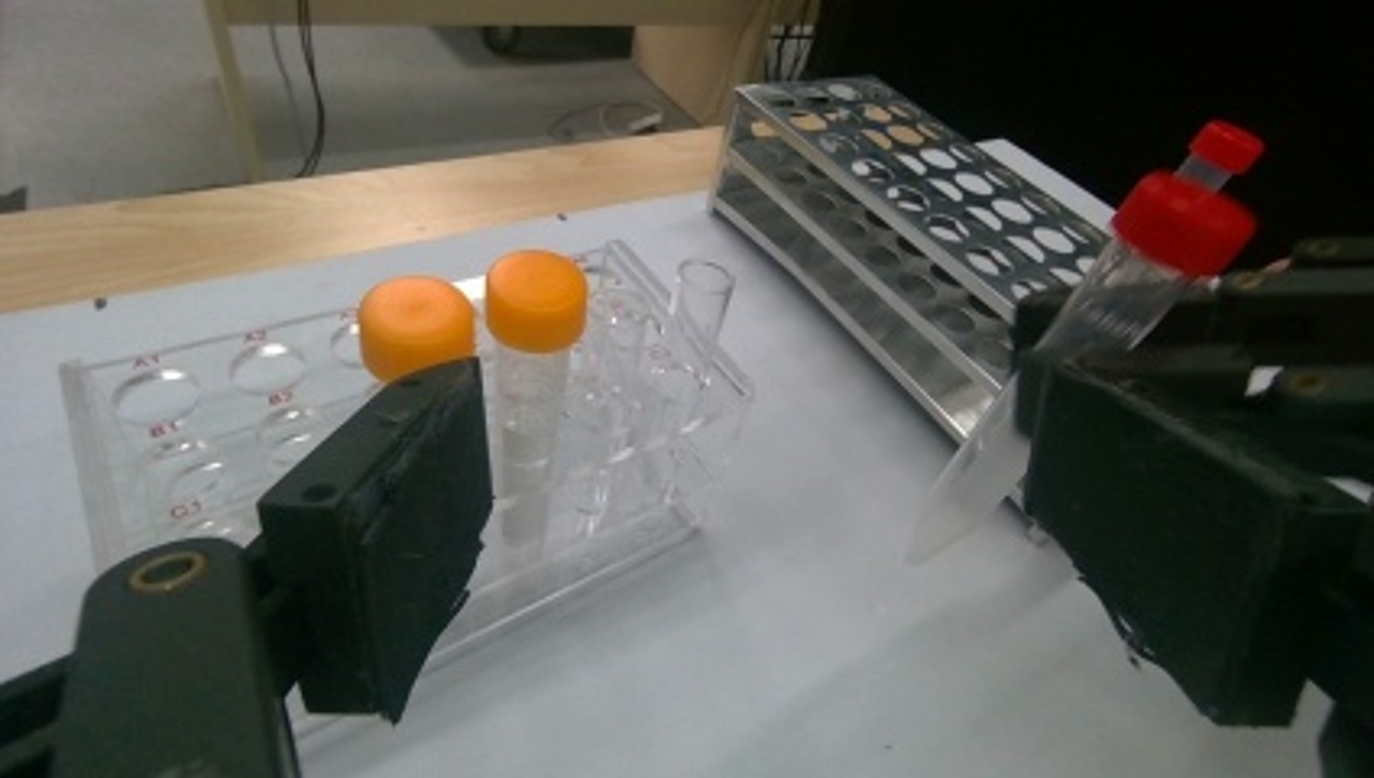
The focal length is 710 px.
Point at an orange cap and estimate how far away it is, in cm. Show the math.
Location: (536, 283)
Opposite edges: (536, 251), (536, 351)
Apparent size = 351 - 251 = 100 px
Actual size ≈ 2.1 cm
Depth = focal length · actual size / apparent size = 710 · 2.1 / 100 = 14.9 cm
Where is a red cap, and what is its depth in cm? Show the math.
Location: (1181, 222)
Opposite edges: (1128, 197), (1239, 252)
Apparent size = √((1239 - 1128)² + (252 - 197)²) = 124 px
Actual size ≈ 2.3 cm
Depth = focal length · actual size / apparent size = 710 · 2.3 / 124 = 13.2 cm
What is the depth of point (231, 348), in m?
0.180
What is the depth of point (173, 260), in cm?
32.4
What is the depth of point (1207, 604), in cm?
7.1
